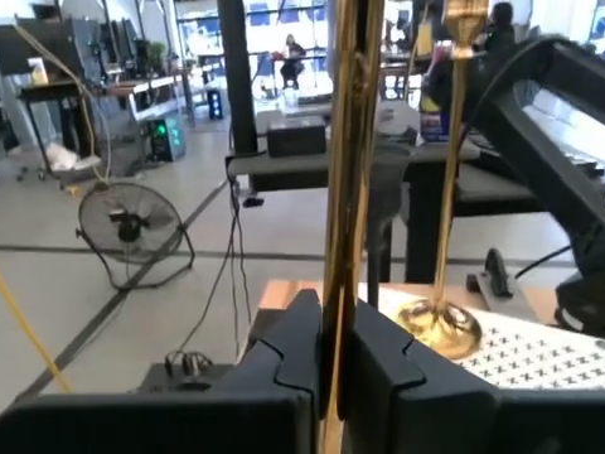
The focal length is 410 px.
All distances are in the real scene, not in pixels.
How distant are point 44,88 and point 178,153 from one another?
56.45 inches

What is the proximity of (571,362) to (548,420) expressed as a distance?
29.7 cm

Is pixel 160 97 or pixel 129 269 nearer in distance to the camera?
pixel 129 269

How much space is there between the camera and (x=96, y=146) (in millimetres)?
3998

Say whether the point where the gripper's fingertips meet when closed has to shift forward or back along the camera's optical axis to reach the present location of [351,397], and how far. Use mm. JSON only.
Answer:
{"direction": "back", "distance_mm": 28}

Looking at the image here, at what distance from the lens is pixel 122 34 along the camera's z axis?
435.8cm

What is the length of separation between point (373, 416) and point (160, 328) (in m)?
2.009

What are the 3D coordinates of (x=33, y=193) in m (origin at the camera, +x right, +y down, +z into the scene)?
(-2.606, -0.324, 3.782)

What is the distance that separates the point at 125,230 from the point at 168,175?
1873 mm

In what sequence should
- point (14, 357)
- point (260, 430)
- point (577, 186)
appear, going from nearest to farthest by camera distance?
point (260, 430), point (577, 186), point (14, 357)

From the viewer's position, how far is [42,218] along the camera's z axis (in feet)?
10.517

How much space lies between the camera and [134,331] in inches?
74.36

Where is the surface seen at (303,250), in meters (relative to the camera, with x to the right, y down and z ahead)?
(-0.002, 0.143, 2.514)

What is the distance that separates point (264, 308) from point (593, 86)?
1.381ft

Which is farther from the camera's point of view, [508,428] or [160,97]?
[160,97]

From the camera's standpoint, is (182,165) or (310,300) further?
(182,165)

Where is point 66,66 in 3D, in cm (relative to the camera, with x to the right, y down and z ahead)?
(-201.2, -136.7, 334.6)

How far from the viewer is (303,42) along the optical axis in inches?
152.24

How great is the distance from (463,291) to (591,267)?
182mm

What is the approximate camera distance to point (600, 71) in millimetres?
381

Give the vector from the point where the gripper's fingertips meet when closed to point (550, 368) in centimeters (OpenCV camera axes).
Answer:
(15.7, 7.3, 16.2)

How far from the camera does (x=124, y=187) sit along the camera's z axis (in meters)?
2.158

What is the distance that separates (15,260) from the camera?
2577 millimetres

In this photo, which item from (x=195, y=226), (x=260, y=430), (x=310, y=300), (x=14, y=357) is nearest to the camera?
(x=260, y=430)

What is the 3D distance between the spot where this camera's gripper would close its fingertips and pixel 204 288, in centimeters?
216.7

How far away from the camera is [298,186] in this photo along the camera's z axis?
2.469 feet

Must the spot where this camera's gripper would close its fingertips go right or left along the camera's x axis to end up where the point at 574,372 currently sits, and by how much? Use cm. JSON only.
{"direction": "right", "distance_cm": 17.0}
